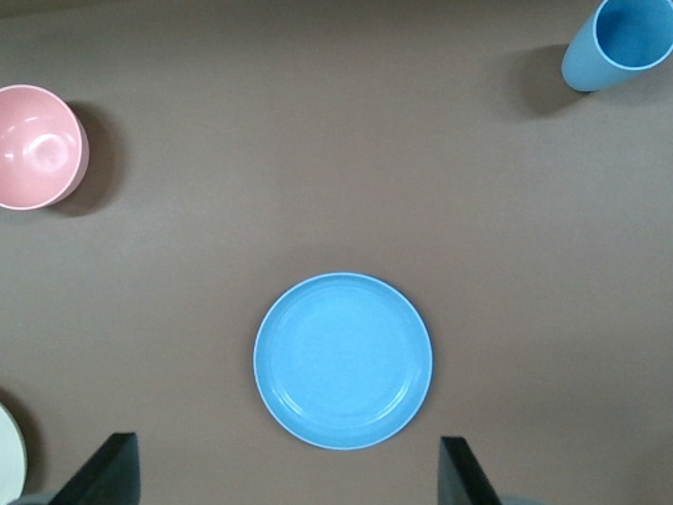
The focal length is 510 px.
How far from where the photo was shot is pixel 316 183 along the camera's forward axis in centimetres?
59.2

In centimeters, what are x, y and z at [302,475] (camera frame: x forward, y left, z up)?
(58.8, 4.0, -26.0)

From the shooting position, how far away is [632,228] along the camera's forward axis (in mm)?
580

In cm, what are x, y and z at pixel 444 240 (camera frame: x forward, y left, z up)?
(58.7, -12.3, 1.3)

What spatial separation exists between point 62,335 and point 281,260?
27.9 cm

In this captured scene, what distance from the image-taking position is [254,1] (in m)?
0.597

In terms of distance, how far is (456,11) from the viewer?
59.0 cm

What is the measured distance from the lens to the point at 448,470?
133 millimetres

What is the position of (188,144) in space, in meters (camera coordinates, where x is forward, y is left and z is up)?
(0.597, 0.173, 0.127)

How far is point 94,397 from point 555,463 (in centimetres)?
54.4

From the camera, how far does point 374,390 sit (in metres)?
0.580

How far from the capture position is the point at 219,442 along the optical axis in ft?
1.940

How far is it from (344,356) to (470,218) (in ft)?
0.703

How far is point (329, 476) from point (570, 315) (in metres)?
0.333

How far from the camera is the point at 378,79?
0.591 meters

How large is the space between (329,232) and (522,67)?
11.37 inches

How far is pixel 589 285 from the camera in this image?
1.904 feet

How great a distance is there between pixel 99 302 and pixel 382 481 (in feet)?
1.293
